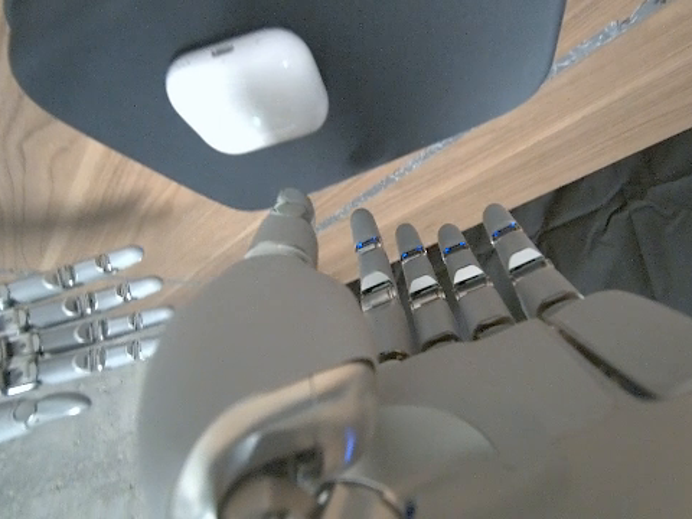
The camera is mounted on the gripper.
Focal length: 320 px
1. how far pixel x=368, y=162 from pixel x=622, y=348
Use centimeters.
approx 17.6 cm
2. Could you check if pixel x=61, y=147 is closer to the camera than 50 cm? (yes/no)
Yes
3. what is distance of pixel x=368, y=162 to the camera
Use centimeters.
I'd say 21.1 cm.
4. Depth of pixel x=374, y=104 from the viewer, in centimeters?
The camera is 16.7 cm from pixel x=374, y=104.
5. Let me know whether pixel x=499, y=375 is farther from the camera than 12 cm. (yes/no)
No
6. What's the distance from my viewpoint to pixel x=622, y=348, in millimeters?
Around 56 mm.
